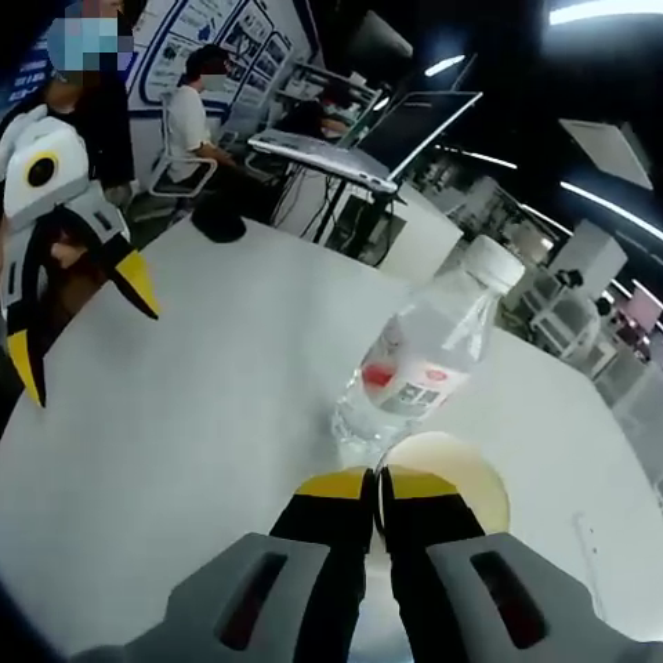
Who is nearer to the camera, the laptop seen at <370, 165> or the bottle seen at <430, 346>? bottle
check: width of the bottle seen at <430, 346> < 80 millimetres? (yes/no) yes
